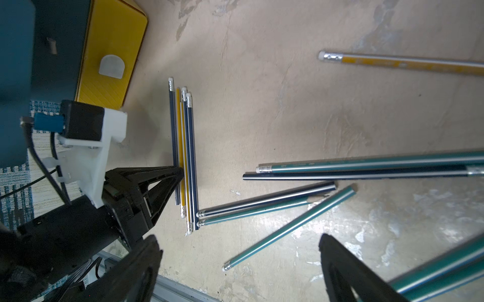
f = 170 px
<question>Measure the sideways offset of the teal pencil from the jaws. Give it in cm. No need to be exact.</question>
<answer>5 cm to the right</answer>
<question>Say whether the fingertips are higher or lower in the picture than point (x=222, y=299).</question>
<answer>higher</answer>
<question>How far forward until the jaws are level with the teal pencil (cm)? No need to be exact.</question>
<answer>6 cm</answer>
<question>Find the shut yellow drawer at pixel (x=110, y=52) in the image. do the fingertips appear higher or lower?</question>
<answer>lower</answer>
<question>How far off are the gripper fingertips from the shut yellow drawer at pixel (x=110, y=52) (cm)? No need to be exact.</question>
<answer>35 cm</answer>
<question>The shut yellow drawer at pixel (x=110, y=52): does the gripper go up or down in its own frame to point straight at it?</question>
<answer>up</answer>
